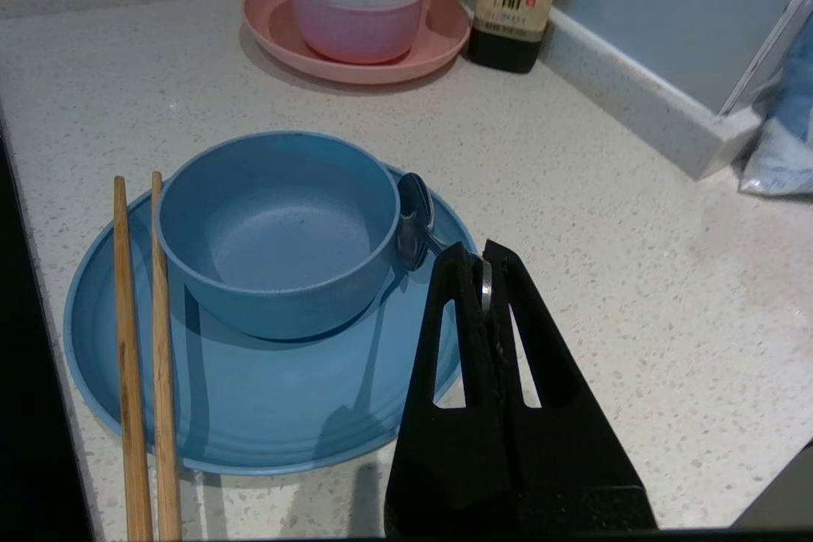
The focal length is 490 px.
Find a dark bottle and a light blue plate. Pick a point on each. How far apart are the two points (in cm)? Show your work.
Dark bottle: at (507, 34), depth ≈ 39.7 cm
Light blue plate: at (263, 406), depth ≈ 21.7 cm
Difference in the image plane ≈ 28.9 cm
Depth difference = 39.7 − 21.7 = 18.0 cm
Distance = √(difference in the image plane² + depth difference²) = √(28.9² + 18.0²) = 34.0 cm
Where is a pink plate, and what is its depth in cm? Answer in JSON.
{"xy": [443, 45], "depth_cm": 41.0}
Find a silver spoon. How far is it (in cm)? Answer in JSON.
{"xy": [415, 218], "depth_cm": 24.6}
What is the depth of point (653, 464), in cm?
22.9
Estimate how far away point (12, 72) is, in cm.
35.2
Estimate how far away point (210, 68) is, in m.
0.381
